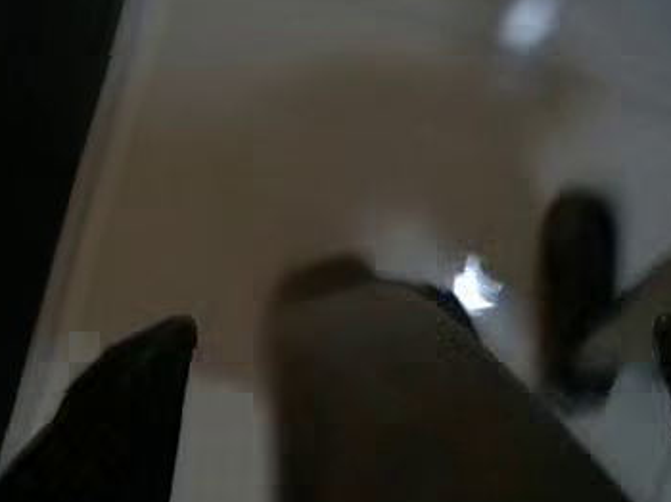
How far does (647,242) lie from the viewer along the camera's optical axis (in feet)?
2.069

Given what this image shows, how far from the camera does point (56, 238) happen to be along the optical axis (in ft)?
1.939

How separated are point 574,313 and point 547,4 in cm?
24.7

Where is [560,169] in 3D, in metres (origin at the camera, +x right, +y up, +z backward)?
(0.182, 0.066, -0.620)

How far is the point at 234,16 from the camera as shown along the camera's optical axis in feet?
1.936

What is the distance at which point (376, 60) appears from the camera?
23.90 inches

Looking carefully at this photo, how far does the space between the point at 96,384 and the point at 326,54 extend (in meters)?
0.536

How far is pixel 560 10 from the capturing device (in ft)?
1.989

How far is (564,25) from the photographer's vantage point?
0.608 metres

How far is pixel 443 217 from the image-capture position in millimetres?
616

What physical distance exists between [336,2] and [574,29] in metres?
0.189

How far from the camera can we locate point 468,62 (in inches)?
23.96

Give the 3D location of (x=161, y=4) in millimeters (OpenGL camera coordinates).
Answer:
(-124, 178, -574)

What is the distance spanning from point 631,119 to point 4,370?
1.735 ft

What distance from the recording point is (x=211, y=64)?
601 millimetres

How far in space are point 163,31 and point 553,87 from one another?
11.91 inches

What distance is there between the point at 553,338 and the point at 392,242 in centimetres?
15.7

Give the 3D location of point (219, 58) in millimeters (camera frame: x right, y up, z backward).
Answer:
(-87, 146, -599)
